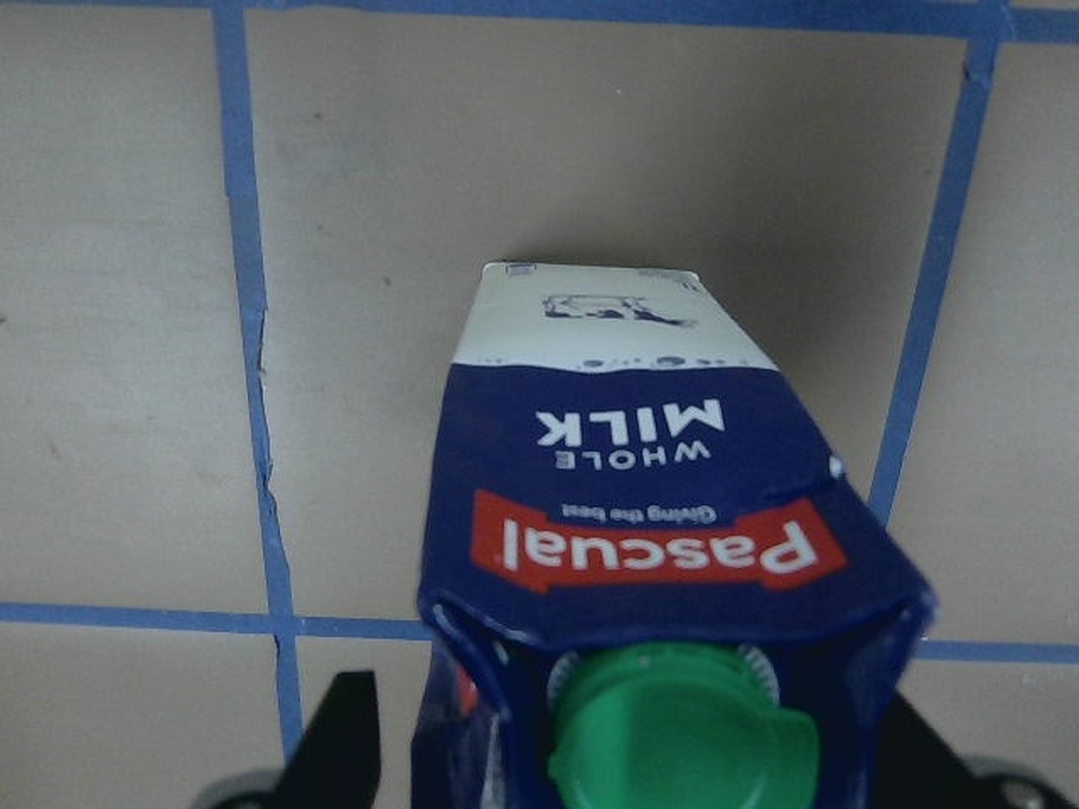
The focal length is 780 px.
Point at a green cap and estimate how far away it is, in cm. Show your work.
Position in the image: (668, 742)
Endpoints: (555, 726), (815, 726)
Apparent size = 815 - 555 = 260 px
Actual size ≈ 3.4 cm
Depth = focal length × actual size / apparent size = 780 × 3.4 / 260 = 10.2 cm
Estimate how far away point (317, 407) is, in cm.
29.3
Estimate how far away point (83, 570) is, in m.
0.322
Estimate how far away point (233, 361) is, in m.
0.287
